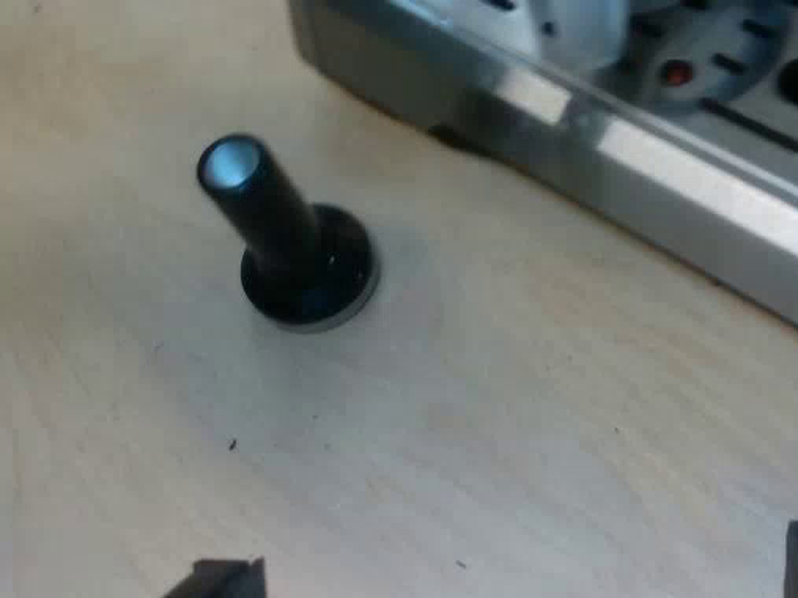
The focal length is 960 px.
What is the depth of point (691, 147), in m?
0.289
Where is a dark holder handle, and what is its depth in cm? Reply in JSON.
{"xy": [310, 268], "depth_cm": 34.3}
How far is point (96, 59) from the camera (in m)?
0.434
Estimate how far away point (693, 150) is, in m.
0.289
